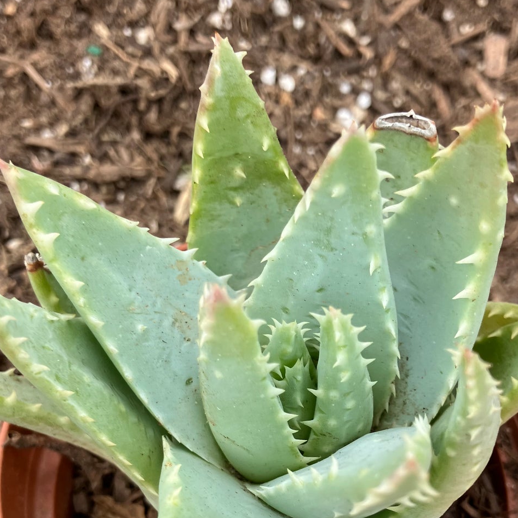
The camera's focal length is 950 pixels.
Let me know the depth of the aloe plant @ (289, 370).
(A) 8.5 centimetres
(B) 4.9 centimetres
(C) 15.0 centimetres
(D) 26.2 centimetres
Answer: (C) 15.0 centimetres
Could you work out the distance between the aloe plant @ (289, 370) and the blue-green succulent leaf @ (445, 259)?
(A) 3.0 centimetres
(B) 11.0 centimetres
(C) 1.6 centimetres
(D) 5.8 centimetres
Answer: (A) 3.0 centimetres
